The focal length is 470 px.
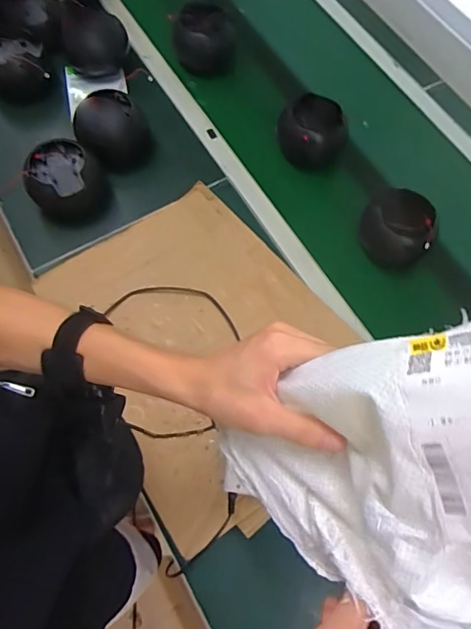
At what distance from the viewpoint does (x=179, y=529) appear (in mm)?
662

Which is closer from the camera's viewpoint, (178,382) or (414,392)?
(414,392)

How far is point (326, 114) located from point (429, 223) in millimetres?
293

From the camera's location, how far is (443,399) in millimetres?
231

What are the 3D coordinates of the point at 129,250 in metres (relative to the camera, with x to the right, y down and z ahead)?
(-0.193, -0.118, 0.870)

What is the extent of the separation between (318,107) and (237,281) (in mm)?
368

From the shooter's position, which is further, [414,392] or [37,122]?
[37,122]

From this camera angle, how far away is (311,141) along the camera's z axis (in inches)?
33.78

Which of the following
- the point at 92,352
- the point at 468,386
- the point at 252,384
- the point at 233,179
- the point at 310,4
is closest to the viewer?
the point at 468,386

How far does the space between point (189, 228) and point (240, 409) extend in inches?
22.92

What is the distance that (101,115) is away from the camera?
848mm

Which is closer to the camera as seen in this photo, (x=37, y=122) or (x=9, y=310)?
(x=9, y=310)

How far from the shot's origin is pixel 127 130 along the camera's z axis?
883mm

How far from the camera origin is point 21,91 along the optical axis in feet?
3.22

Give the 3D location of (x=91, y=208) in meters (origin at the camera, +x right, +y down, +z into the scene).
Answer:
(-0.264, -0.194, 0.873)

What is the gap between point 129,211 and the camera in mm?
894

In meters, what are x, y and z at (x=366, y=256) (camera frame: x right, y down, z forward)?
(0.227, -0.101, 0.817)

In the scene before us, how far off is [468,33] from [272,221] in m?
0.52

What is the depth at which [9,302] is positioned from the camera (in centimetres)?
39.5

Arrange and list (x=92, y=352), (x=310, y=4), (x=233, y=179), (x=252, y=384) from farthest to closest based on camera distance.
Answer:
(x=310, y=4) > (x=233, y=179) > (x=92, y=352) > (x=252, y=384)

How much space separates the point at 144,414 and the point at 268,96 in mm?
726

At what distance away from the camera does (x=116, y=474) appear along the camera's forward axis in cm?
52.5

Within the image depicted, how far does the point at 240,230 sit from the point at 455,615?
2.204 feet
